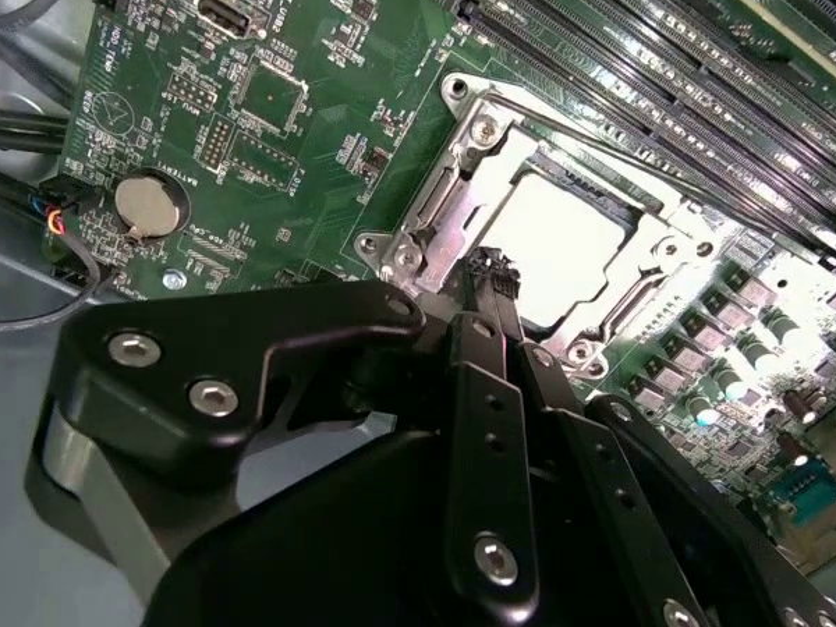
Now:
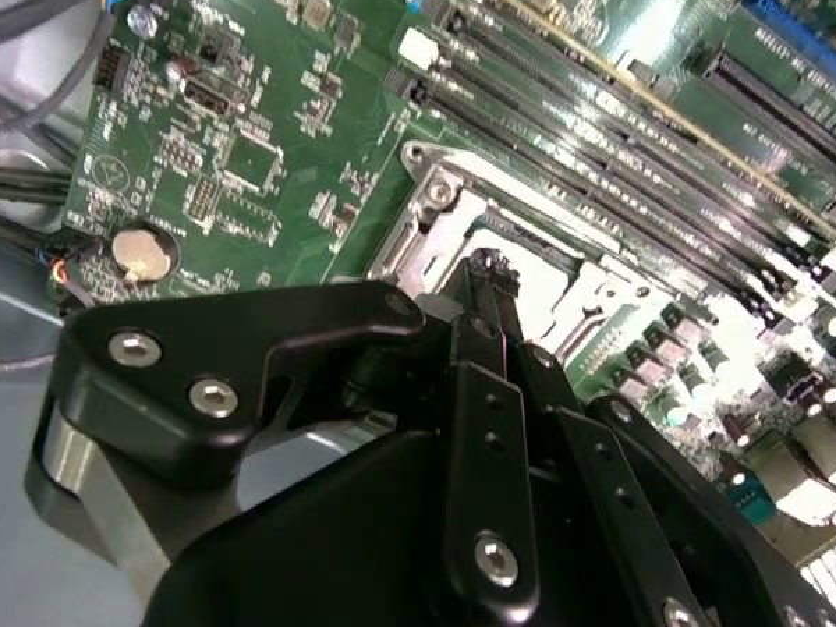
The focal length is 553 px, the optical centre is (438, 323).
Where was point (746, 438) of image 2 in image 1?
[811, 414]
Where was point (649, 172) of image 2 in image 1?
[720, 109]
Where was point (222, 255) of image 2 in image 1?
[237, 208]
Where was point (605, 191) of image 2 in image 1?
[670, 131]
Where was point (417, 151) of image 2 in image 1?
[459, 85]
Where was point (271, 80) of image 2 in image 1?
[296, 0]
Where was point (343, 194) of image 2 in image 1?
[375, 136]
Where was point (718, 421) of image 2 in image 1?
[778, 397]
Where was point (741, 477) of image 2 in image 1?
[804, 458]
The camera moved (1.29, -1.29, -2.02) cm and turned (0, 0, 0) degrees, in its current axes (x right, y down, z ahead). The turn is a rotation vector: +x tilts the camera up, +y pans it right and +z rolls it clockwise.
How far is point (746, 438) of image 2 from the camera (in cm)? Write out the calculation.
In image 1: (811, 414)
Lens distortion: small
With the camera's turn undone = (811, 414) rotated by (0, 0, 0) degrees = (811, 414)
Disparity in x = 811 - 746 = 65 px
Pixels from centre = 811 - 438 = 373 px
Depth = (focal length × move right - pixels from centre × move ahead) / disparity = (553 × 1.29 - 373 × (-2.02)) / 65 = (713.37 - (-753.46)) / 65 = 1466.83 / 65 = 22.6 cm
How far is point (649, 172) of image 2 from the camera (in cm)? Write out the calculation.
In image 1: (720, 109)
Lens distortion: small
With the camera's turn undone = (720, 109) rotated by (0, 0, 0) degrees = (720, 109)
Disparity in x = 720 - 649 = 71 px
Pixels from centre = 720 - 438 = 282 px
Depth = (focal length × move right - pixels from centre × move ahead) / disparity = (553 × 1.29 - 282 × (-2.02)) / 71 = (713.37 - (-569.64)) / 71 = 1283.01 / 71 = 18.1 cm
